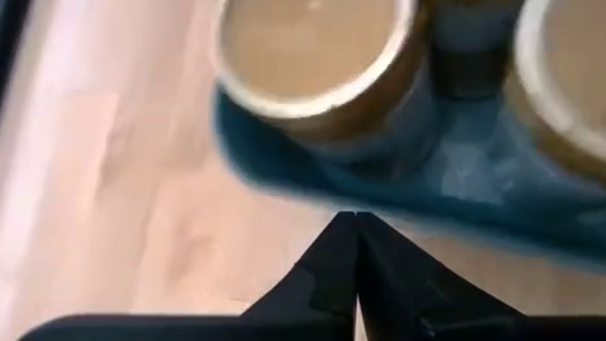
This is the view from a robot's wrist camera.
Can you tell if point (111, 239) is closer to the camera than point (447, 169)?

No.

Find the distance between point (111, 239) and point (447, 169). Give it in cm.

20.1

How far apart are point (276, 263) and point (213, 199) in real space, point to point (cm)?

5.3

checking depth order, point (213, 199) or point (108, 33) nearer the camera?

point (213, 199)

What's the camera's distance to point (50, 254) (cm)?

27.1

